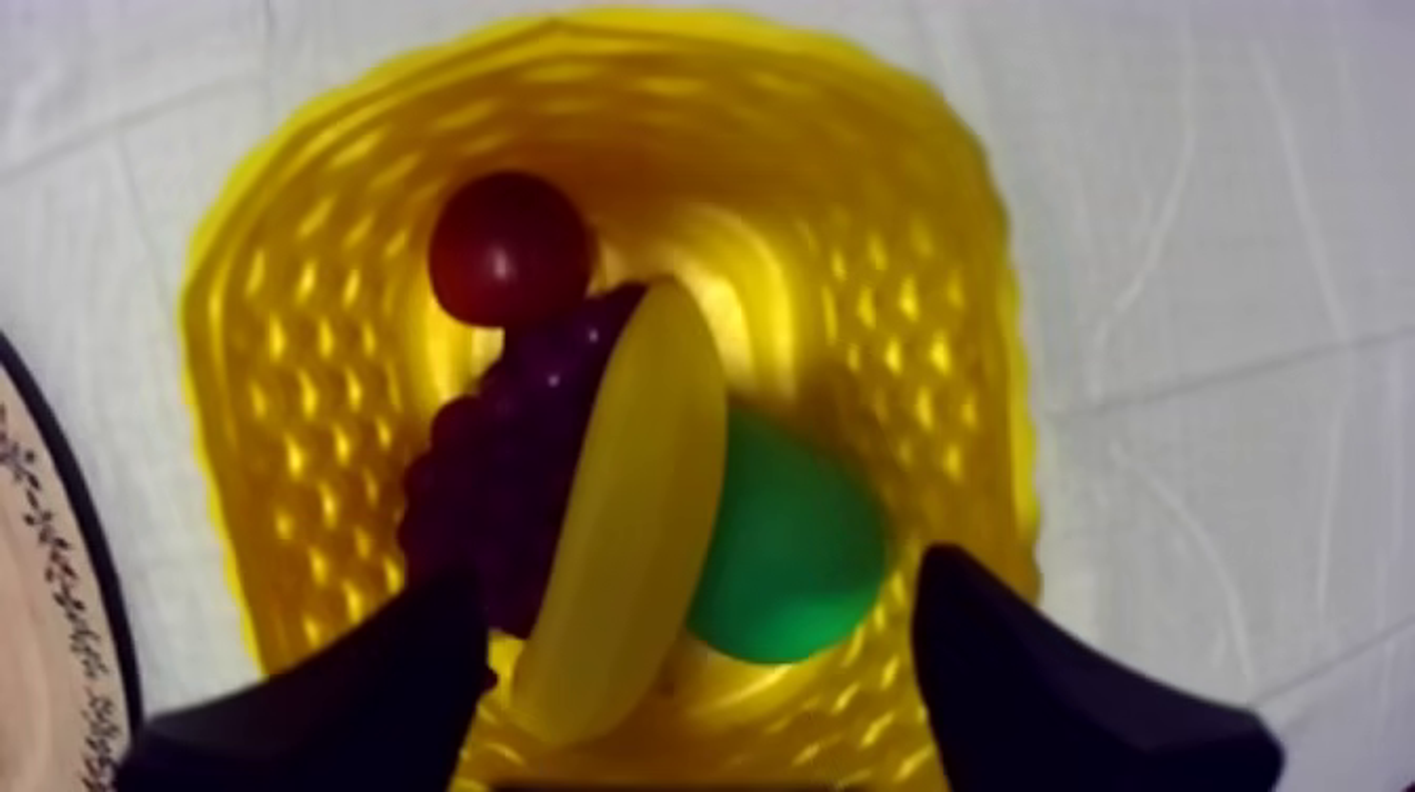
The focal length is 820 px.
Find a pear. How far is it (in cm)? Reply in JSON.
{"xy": [796, 538], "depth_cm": 21.5}
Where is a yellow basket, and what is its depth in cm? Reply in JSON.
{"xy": [274, 295], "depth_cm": 16.8}
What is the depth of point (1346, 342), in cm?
29.9
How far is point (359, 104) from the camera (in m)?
0.15
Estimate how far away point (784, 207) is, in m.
0.24
